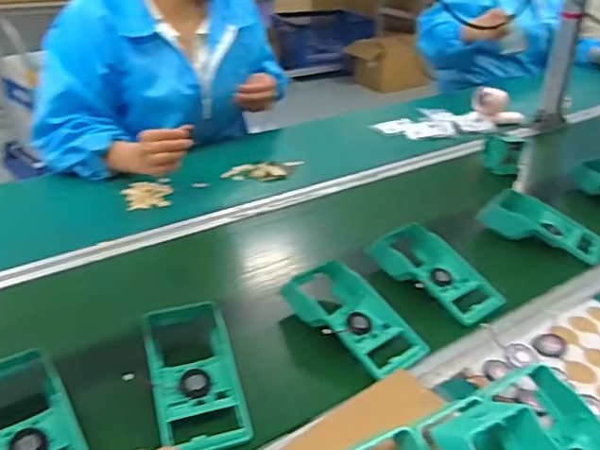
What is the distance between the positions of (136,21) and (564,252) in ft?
2.89

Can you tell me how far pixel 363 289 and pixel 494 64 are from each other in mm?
1420

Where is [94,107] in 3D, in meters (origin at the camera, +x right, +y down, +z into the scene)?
(-0.392, -0.224, 1.131)

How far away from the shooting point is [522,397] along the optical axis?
60.1cm

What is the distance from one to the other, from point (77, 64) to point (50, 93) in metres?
0.08

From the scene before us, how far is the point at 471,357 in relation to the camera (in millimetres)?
683

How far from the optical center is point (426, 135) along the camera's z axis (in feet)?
4.49

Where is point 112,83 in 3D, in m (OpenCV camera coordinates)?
(-0.357, -0.270, 1.132)

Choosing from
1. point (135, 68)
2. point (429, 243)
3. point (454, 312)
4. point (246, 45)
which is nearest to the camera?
point (454, 312)

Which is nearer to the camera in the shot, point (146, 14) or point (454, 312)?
point (454, 312)

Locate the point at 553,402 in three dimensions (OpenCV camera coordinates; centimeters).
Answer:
(25.4, 17.8, 56.9)

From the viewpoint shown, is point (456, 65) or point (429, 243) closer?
point (429, 243)

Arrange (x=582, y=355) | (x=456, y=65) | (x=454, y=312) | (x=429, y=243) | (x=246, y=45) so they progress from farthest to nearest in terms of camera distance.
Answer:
1. (x=456, y=65)
2. (x=246, y=45)
3. (x=429, y=243)
4. (x=454, y=312)
5. (x=582, y=355)

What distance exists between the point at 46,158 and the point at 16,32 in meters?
1.66

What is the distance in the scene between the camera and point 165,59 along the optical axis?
113.2 centimetres

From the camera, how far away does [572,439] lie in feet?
1.77

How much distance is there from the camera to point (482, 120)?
138.7cm

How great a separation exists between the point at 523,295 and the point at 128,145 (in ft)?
2.39

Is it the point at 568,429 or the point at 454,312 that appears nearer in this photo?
the point at 568,429

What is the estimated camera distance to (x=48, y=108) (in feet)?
3.65

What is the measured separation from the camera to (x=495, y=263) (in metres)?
1.00

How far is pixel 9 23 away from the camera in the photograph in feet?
8.00

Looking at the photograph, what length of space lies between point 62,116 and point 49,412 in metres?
0.69
